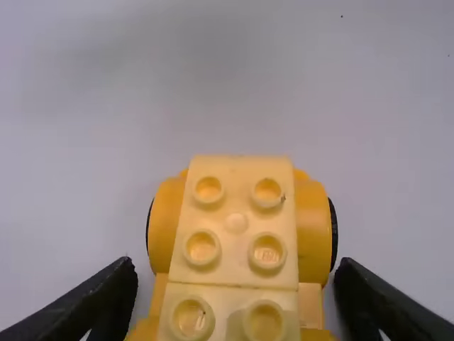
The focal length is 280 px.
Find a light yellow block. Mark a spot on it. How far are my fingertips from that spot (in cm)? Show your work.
Where the fingertips would meet: at (234, 273), depth ~ 9.5 cm
Light yellow block: at (235, 239), depth ~ 7.0 cm
Ahead = object depth - fingertip depth = 7.0 - 9.5 = -2.5 cm
Right of the fingertips ~ 0.0 cm
Down from the fingertips ~ -1.8 cm
Straight-line distance = sqrt(ahead**2 + right**2 + down**2) = sqrt((-2.5)**2 + 0.0**2 + (-1.8)**2) = 3.1 cm
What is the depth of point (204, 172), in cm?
8.2
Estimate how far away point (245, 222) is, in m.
0.073
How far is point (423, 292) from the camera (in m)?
0.098
